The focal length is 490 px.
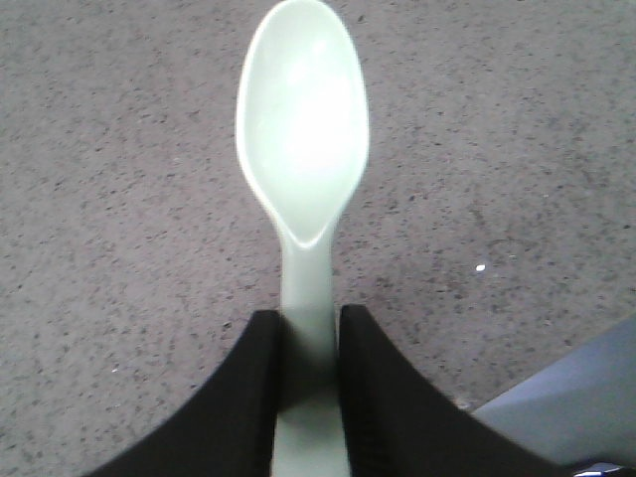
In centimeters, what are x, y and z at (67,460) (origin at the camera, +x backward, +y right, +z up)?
(-25.6, -12.3, -12.4)

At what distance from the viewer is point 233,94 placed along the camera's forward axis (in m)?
0.331

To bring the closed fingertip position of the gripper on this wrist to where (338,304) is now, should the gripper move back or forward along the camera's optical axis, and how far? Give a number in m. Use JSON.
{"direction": "forward", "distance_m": 0.150}

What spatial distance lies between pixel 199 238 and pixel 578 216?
215 mm

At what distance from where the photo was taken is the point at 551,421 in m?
0.240

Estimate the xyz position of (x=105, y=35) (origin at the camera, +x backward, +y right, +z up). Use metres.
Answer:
(-0.364, -0.147, 0.134)

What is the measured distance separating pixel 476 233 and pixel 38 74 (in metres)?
0.318

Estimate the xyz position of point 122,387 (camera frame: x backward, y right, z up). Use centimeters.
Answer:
(-26.6, -9.8, -9.0)

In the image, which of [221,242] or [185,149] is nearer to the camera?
[221,242]

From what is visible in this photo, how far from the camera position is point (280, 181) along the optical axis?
0.114m

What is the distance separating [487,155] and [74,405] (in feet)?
0.886

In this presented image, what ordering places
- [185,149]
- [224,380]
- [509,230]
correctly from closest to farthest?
[224,380], [509,230], [185,149]

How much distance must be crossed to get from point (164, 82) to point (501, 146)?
0.736ft

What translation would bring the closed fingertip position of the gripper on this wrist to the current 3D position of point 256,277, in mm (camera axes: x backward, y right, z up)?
(-161, -29, -4)

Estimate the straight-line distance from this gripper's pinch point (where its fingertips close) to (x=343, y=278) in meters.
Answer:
0.156

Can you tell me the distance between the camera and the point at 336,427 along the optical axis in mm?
102

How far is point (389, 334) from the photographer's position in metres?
0.262

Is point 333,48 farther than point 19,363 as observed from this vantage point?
No

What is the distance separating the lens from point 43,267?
29.7cm

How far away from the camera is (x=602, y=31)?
0.317 m

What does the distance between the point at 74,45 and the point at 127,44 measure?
0.135 ft

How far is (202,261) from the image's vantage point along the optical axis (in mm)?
288

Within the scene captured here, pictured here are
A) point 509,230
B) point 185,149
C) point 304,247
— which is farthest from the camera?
point 185,149

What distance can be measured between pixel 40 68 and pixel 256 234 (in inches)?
8.34

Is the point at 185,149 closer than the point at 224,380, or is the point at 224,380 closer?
the point at 224,380

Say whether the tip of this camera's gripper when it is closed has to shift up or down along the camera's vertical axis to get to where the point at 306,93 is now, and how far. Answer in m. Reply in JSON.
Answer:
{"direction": "up", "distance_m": 0.059}

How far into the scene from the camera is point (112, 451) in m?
0.255
